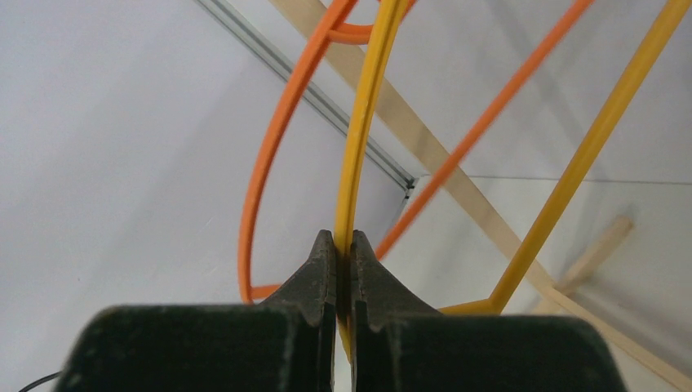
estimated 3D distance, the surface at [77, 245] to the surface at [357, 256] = 62.5 cm.
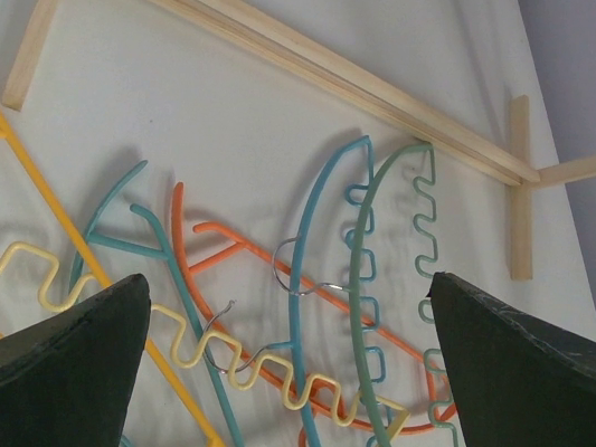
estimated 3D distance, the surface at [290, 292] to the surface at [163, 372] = 12.6 cm.
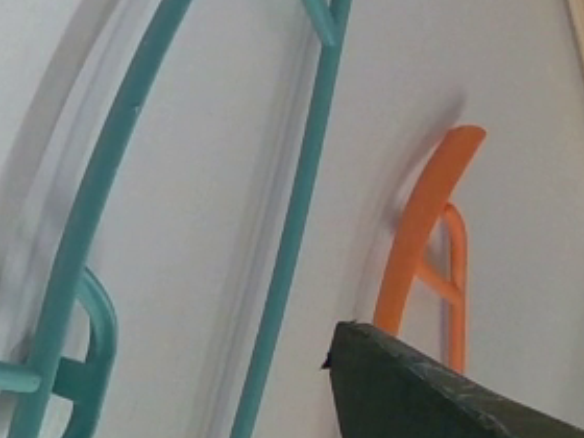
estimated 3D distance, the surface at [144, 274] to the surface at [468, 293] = 20.3 cm.
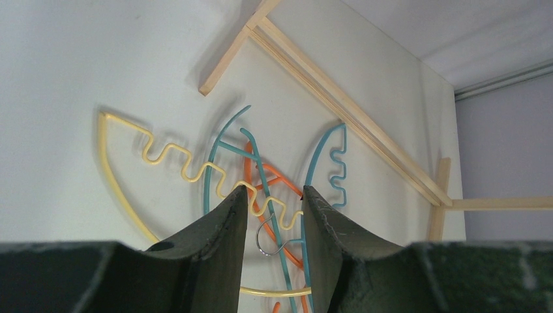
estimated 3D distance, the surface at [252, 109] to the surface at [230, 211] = 32.9 cm.
